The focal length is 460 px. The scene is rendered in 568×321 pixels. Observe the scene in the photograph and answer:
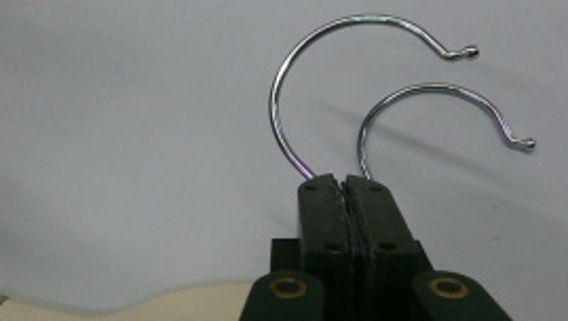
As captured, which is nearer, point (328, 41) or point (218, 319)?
point (218, 319)

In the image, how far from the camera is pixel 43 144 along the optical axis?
0.18 meters

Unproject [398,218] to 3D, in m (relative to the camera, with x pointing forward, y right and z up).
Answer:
(0.086, 0.022, -0.011)

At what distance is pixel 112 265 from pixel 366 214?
100 mm

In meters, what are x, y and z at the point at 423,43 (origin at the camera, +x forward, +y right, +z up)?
(0.166, 0.050, 0.042)

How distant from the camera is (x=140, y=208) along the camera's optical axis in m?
0.16

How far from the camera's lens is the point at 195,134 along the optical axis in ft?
0.56

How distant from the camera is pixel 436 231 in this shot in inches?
5.23

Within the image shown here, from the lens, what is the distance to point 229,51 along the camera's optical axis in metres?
0.18

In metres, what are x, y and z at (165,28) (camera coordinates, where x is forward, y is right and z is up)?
(0.199, -0.050, 0.056)

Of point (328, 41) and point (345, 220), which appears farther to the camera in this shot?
point (328, 41)

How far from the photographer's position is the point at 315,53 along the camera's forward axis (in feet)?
0.57

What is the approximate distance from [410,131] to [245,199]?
59mm

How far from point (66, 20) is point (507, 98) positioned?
190 millimetres

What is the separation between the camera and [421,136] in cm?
14.9

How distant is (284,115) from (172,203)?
0.163ft

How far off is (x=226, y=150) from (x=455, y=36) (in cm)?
9.1

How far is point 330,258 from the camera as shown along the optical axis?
0.08 m

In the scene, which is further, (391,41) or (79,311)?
(391,41)

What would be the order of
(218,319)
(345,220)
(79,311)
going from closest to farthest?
(345,220) → (218,319) → (79,311)

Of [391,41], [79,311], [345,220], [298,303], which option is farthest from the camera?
[391,41]

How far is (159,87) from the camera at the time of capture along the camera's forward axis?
0.603 feet

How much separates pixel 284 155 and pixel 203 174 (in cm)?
2.9
